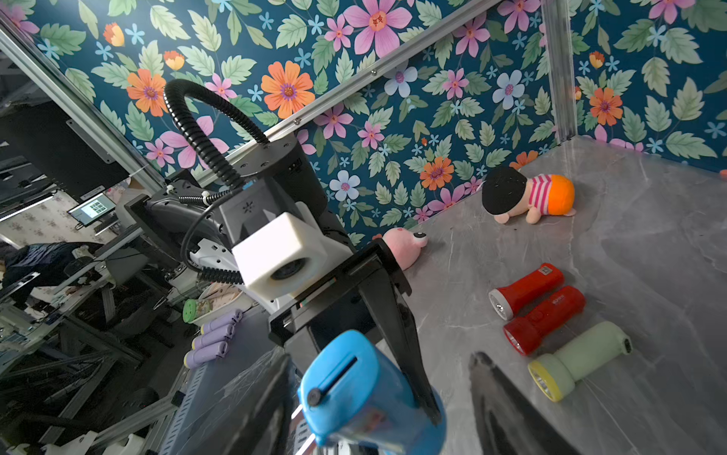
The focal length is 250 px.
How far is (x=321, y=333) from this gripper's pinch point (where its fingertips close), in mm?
86

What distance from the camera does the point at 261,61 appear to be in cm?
54.5

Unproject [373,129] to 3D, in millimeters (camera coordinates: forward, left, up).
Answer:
(650, 5, 220)

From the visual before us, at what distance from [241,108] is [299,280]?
1.901 feet

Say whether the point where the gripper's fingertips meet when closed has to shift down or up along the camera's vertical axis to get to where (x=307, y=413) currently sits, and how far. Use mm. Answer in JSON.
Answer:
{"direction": "down", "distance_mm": 18}

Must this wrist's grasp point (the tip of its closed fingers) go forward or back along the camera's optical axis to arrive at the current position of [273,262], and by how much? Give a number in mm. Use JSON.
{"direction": "forward", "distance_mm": 19}

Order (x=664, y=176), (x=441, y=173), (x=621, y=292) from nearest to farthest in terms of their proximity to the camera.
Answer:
(x=621, y=292)
(x=664, y=176)
(x=441, y=173)

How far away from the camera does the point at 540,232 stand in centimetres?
52.6

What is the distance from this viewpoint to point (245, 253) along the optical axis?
0.118 metres

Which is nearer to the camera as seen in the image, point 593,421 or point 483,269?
point 593,421

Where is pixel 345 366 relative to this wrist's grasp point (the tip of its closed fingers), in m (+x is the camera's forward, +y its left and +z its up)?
(0.008, 0.012, -0.004)

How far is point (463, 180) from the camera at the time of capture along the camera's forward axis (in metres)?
0.752

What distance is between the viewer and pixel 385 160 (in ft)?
2.268

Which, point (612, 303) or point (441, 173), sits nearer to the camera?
point (612, 303)

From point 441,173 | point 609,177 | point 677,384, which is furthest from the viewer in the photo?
point 441,173

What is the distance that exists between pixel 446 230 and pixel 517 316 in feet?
0.931

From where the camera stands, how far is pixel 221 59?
534 millimetres

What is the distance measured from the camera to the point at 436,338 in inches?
18.41

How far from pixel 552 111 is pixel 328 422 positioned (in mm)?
863

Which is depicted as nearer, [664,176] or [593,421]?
[593,421]

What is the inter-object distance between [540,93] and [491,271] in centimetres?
48.3

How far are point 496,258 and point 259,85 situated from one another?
0.619 m

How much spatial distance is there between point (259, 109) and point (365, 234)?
1.361 feet

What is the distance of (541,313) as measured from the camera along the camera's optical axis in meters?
0.374

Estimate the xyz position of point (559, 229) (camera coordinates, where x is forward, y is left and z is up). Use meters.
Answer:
(0.508, -0.366, -0.016)

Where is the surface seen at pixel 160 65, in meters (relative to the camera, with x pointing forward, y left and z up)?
(0.525, 0.445, 0.300)

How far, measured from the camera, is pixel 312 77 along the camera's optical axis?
57.2cm
